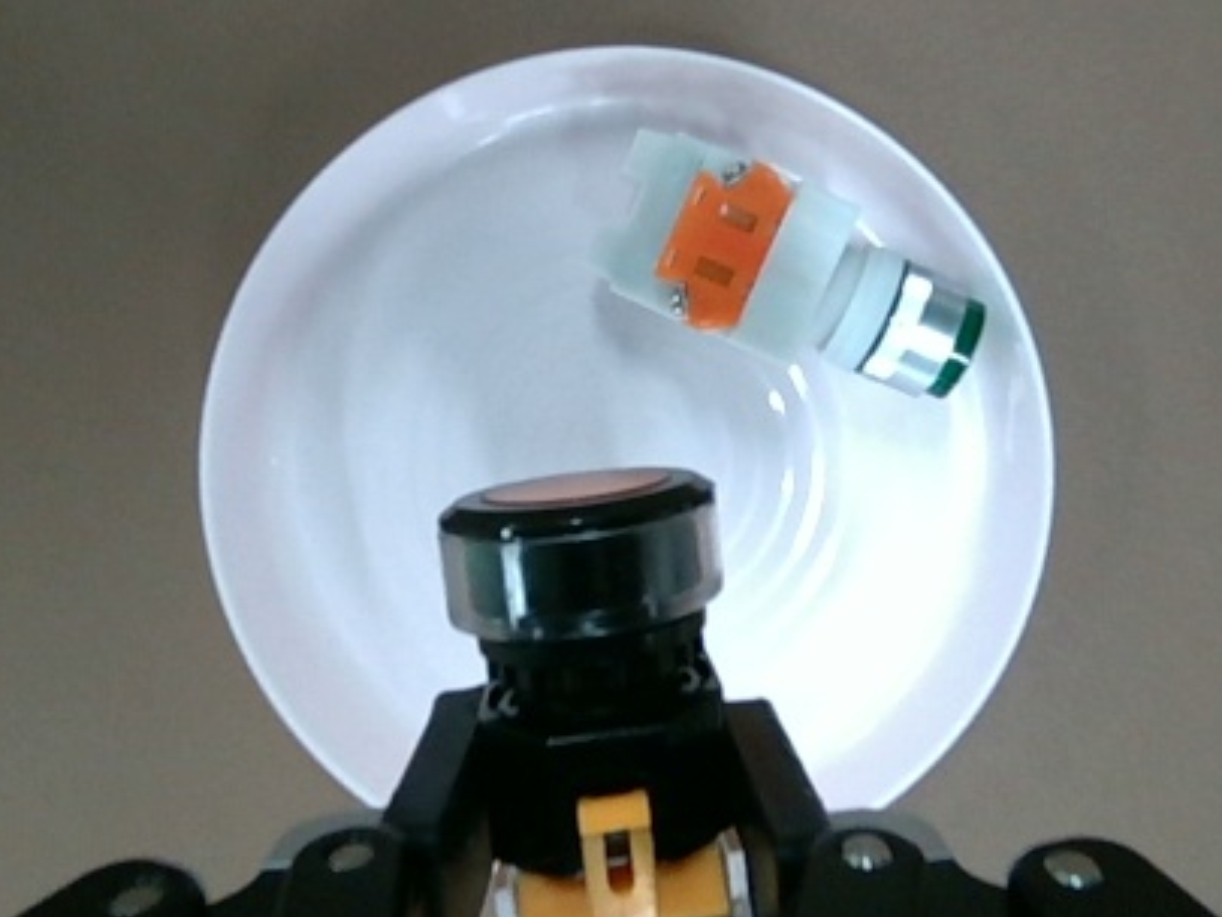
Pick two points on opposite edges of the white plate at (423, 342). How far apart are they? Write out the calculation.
Physical span: about 18.3 cm
Opposite edges: (203, 424), (1048, 430)
Span in the image = sqrt((1048 - 203)^2 + (430 - 424)^2) = 845 px
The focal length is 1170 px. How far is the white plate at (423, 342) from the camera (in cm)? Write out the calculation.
Distance from the camera = focal length * physical span / span in the image = 1170 * 18.3 / 845 = 25.3 cm
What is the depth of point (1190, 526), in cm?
27.2
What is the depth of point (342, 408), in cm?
26.6
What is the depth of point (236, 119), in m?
0.265
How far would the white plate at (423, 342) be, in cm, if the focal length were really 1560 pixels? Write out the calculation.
Distance from the camera = focal length * physical span / span in the image = 1560 * 18.3 / 845 = 33.8 cm
